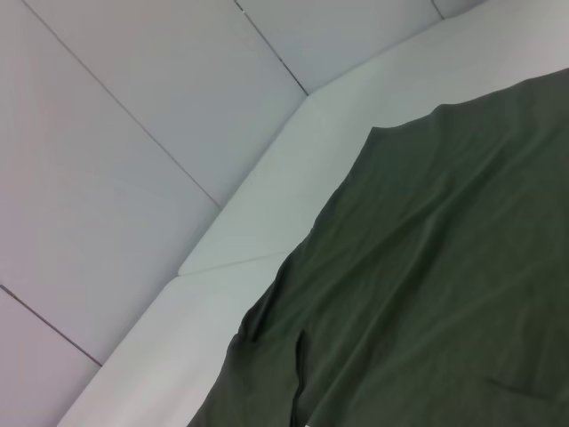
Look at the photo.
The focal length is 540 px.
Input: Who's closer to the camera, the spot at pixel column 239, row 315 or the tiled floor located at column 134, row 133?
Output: The spot at pixel column 239, row 315.
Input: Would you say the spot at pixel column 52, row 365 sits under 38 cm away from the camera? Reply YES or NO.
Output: NO.
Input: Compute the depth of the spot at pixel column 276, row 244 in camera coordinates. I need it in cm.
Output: 80.0 cm.
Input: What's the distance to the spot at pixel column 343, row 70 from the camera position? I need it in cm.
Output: 124.8 cm.
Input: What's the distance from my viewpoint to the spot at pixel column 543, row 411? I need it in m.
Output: 0.322 m.
